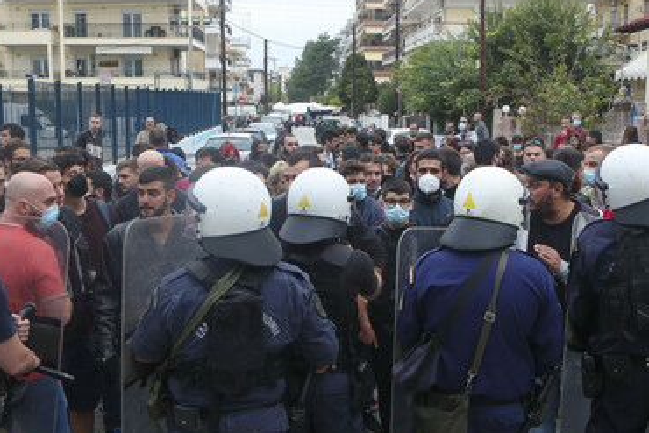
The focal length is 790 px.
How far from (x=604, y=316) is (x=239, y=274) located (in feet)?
5.21

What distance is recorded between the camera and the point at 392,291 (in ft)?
15.4

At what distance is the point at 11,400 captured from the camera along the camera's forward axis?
11.1 ft

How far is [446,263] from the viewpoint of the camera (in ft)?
10.8

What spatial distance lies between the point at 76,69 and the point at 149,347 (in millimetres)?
50287

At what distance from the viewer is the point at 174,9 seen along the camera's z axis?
49417 millimetres

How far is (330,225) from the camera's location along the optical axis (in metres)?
3.70

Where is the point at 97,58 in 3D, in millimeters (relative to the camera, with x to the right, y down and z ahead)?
(-14097, -9828, 50233)

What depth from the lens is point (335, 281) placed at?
3667mm

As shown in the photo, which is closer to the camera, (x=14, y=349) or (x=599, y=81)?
(x=14, y=349)

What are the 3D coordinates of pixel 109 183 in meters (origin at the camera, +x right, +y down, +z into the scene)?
(-1.63, -0.25, 6.14)

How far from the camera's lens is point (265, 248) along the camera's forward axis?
3.05 metres

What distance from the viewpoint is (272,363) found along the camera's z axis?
3.04m

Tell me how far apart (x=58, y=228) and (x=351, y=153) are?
18.3ft

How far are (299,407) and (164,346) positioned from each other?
0.65 meters

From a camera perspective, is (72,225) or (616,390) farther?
(72,225)

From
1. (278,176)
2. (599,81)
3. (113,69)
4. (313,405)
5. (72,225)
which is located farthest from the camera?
(113,69)

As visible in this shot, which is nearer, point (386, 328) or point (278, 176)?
point (386, 328)

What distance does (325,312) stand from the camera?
3.51 metres

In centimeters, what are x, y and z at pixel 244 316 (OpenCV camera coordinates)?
(-29, 36, 291)

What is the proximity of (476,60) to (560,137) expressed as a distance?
765 inches

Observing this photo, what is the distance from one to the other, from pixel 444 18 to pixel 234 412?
160 ft

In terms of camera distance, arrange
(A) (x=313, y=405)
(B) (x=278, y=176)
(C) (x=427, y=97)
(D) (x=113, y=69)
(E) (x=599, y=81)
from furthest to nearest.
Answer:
(D) (x=113, y=69), (C) (x=427, y=97), (E) (x=599, y=81), (B) (x=278, y=176), (A) (x=313, y=405)
